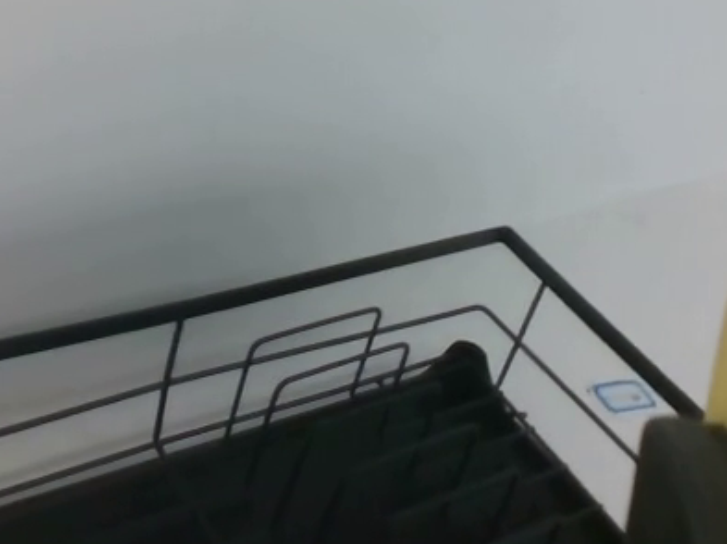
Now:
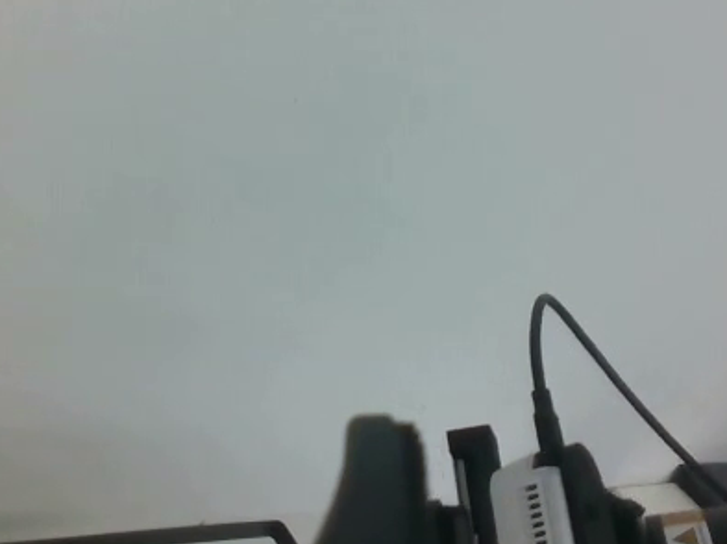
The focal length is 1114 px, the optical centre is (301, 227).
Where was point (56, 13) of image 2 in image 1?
out of view
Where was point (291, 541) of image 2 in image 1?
[522, 243]
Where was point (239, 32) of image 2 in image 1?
out of view
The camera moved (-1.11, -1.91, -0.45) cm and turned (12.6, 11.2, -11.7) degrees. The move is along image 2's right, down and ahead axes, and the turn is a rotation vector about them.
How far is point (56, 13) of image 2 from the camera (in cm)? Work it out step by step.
Same point in image 1: out of view, so can't triangulate
Depth by eye ≈ 42.9 cm
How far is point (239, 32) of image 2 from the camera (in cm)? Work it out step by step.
Same point in image 1: out of view, so can't triangulate
Depth by eye ≈ 46.7 cm
